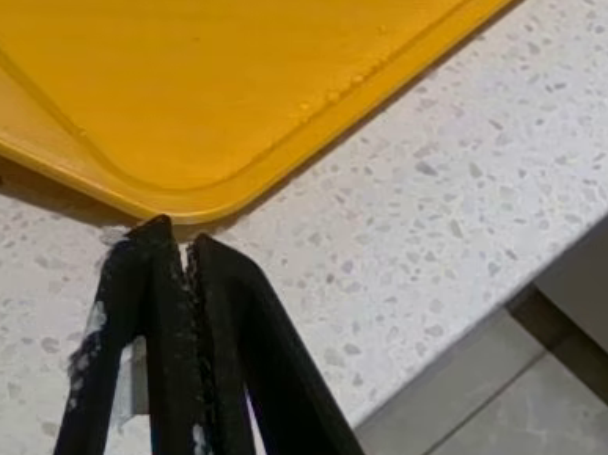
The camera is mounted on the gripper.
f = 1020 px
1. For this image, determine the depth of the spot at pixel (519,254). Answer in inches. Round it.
11 inches
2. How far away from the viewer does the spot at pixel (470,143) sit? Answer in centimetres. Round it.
30 centimetres
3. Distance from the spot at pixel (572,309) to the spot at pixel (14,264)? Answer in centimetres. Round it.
98 centimetres
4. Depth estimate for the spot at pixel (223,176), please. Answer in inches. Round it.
11 inches
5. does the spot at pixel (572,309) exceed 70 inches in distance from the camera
no
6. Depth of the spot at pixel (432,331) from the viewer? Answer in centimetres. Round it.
27 centimetres
